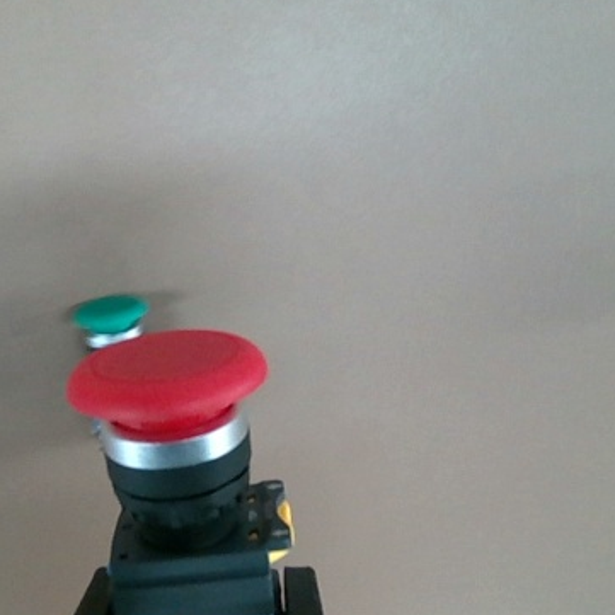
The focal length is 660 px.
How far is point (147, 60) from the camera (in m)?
0.32
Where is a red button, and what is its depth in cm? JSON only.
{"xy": [162, 387], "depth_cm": 12.5}
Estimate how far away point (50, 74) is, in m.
0.32
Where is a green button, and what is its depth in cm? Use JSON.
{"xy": [113, 314], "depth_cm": 33.8}
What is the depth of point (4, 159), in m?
0.33
